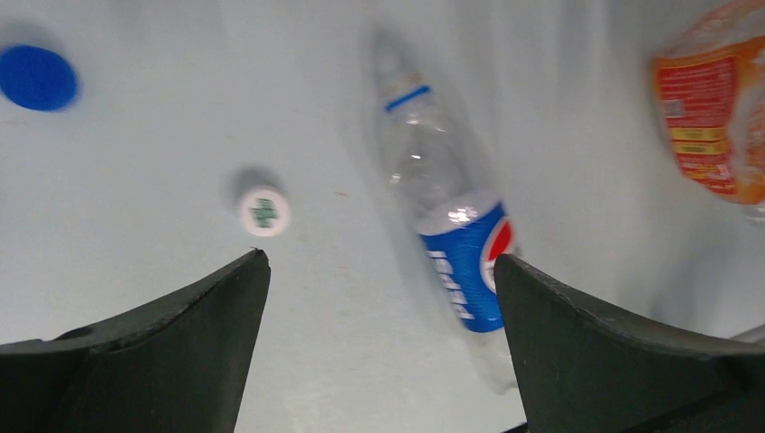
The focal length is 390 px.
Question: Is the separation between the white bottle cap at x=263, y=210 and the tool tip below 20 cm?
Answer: Yes.

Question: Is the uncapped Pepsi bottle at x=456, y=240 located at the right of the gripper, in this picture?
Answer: Yes.

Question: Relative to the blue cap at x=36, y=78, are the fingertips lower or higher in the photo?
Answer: The fingertips are lower in the photo.

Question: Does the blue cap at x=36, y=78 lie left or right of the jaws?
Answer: Easy: left.

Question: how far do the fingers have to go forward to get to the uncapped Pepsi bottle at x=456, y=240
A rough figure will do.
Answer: I'd say 6 cm.

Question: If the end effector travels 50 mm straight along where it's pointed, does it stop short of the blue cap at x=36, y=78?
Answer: Yes.

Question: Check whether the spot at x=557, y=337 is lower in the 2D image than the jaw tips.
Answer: Yes.

